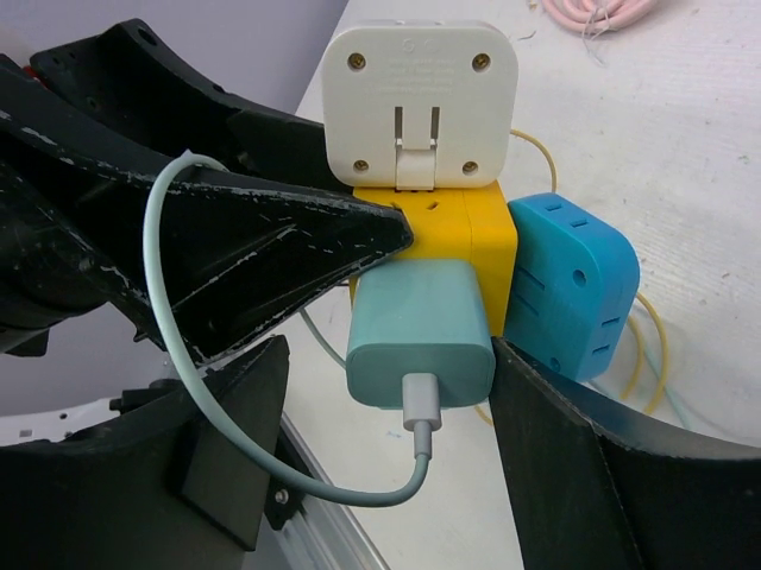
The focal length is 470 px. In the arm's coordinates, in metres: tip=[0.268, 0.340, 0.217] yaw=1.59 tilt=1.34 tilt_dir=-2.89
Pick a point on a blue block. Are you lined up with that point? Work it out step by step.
Blue block: at (577, 267)
Where the gripper would land if lowered straight down: (385, 348)
Gap right in the image ≈ 0.051 m
Gap up in the image ≈ 0.023 m
Image right, in the arm's axes = (cos(yaw), sin(yaw)) = (cos(1.59), sin(1.59)) = (-0.019, 1.000)
Image up, in the arm's axes = (-sin(yaw), cos(yaw)) = (-1.000, -0.019)
Move = gap right · image right + gap up · image up = 0.051 · (-0.019, 1.000) + 0.023 · (-1.000, -0.019) = (-0.024, 0.051) m
Target = tip + move = (0.268, 0.340) + (-0.024, 0.051) = (0.244, 0.391) m
Length of the move = √((-0.024)² + 0.051²) = 0.056 m
Lined up (within 0.02 m)? 0.056 ≥ 0.02, so no
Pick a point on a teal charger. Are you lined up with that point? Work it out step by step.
Teal charger: at (419, 315)
Where the gripper would land if lowered straight down: (385, 348)
Gap right in the image ≈ 0.018 m
Gap up in the image ≈ 0.006 m
Image right, in the arm's axes = (cos(yaw), sin(yaw)) = (cos(1.59), sin(1.59)) = (-0.019, 1.000)
Image up, in the arm's axes = (-sin(yaw), cos(yaw)) = (-1.000, -0.019)
Move = gap right · image right + gap up · image up = 0.018 · (-0.019, 1.000) + 0.006 · (-1.000, -0.019) = (-0.006, 0.018) m
Target = tip + move = (0.268, 0.340) + (-0.006, 0.018) = (0.262, 0.358) m
Length of the move = √((-0.006)² + 0.018²) = 0.019 m
Lined up (within 0.02 m)? 0.019 < 0.02, so yes
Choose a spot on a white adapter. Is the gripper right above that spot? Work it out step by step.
White adapter: at (419, 94)
Where the gripper would land if lowered straight down: (385, 348)
Gap right in the image ≈ 0.026 m
Gap up in the image ≈ 0.079 m
Image right, in the arm's axes = (cos(yaw), sin(yaw)) = (cos(1.59), sin(1.59)) = (-0.019, 1.000)
Image up, in the arm's axes = (-sin(yaw), cos(yaw)) = (-1.000, -0.019)
Move = gap right · image right + gap up · image up = 0.026 · (-0.019, 1.000) + 0.079 · (-1.000, -0.019) = (-0.079, 0.024) m
Target = tip + move = (0.268, 0.340) + (-0.079, 0.024) = (0.189, 0.364) m
Length of the move = √((-0.079)² + 0.024²) = 0.083 m
Lined up (within 0.02 m)? 0.083 ≥ 0.02, so no
